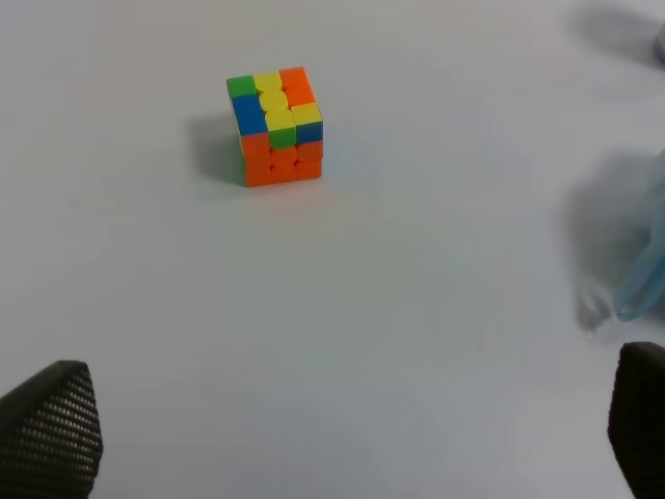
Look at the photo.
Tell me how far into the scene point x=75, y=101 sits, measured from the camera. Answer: roughly 501 mm
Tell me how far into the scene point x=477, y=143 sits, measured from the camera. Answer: roughly 485 mm
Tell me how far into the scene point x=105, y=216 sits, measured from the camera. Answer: roughly 442 mm
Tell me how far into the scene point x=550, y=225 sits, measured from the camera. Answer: roughly 444 mm
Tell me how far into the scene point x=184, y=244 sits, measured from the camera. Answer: roughly 430 mm
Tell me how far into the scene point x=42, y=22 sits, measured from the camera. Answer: roughly 553 mm
